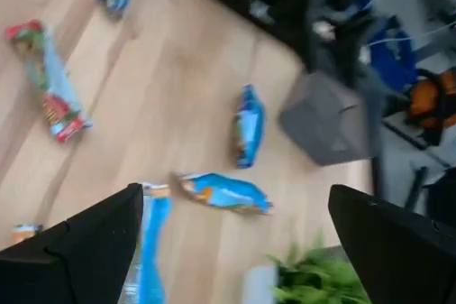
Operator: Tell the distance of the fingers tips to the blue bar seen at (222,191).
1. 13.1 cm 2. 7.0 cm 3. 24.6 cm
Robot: 3
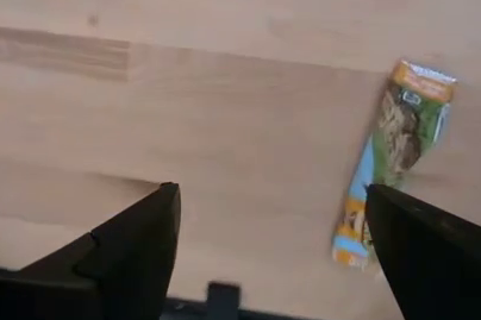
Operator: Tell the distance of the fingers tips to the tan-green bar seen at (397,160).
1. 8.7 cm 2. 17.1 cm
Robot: 2
